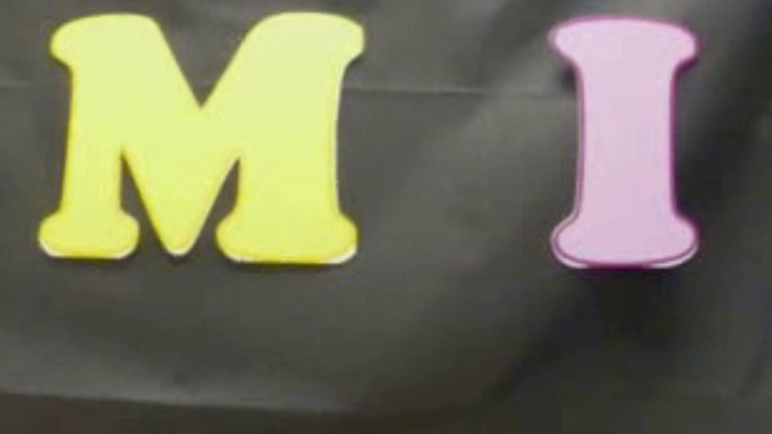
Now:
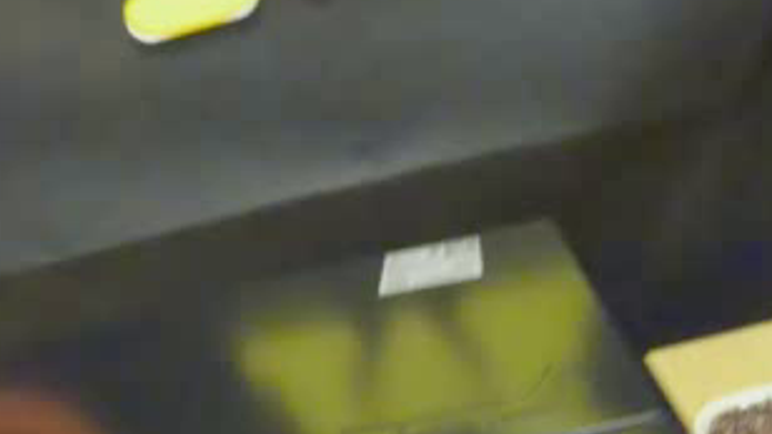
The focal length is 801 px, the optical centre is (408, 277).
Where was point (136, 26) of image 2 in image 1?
[45, 240]
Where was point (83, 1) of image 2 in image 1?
[15, 206]
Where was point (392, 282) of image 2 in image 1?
out of view
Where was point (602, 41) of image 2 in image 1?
[369, 339]
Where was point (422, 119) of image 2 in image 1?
[220, 364]
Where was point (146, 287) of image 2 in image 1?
[0, 423]
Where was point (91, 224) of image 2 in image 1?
out of view
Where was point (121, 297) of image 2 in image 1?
out of view
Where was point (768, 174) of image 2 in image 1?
out of view
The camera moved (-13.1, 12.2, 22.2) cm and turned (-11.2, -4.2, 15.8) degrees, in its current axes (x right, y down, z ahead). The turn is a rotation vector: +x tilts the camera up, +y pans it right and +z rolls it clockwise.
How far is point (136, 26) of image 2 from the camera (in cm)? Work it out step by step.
In image 1: (45, 240)
Lens distortion: too large to triangulate
Estimated depth ≈ 57.3 cm
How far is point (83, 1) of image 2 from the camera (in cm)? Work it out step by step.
In image 1: (15, 206)
Lens distortion: too large to triangulate
Estimated depth ≈ 56.0 cm
